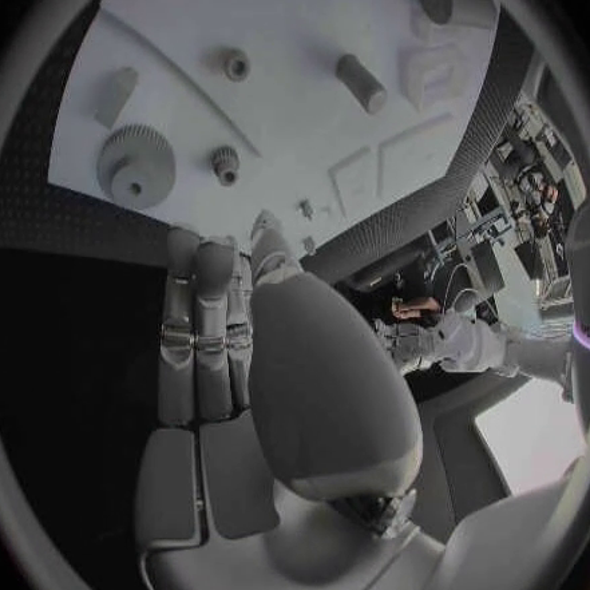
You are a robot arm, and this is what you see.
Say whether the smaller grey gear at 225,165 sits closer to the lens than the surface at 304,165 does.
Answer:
yes
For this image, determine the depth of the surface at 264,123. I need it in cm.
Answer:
10.5 centimetres
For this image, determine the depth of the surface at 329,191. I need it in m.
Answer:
0.218 metres
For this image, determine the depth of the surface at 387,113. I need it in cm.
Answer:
12.4 centimetres
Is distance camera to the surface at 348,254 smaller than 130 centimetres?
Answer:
yes
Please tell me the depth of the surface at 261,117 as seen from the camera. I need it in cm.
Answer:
9.9 centimetres
